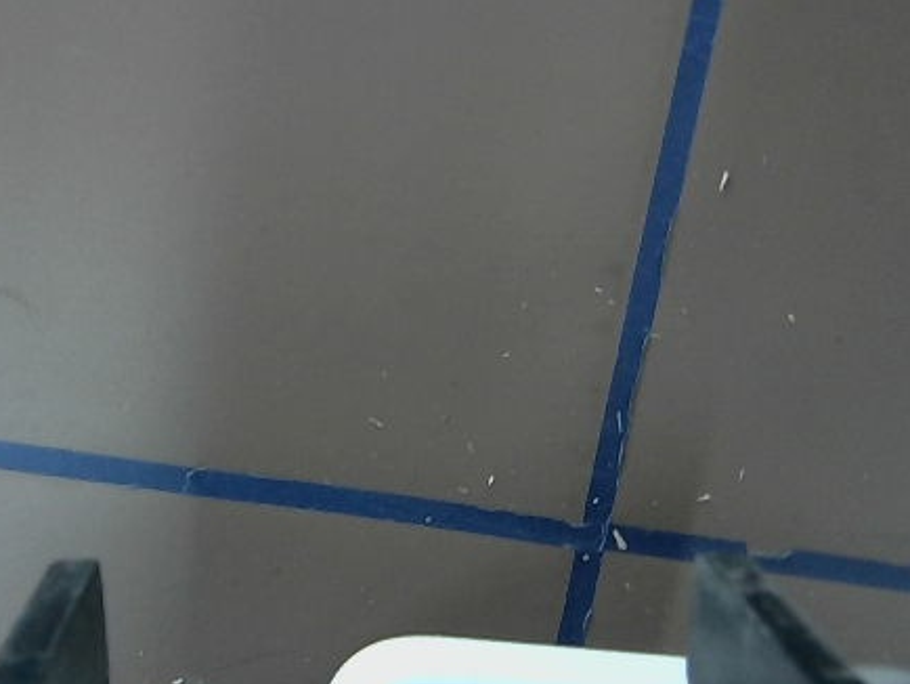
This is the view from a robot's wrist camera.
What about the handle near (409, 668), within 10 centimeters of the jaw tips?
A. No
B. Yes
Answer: B.
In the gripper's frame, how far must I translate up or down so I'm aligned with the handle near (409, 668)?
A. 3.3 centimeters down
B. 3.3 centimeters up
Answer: A.
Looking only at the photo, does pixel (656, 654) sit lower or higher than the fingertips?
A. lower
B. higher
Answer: A.
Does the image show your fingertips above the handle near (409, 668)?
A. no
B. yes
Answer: B.
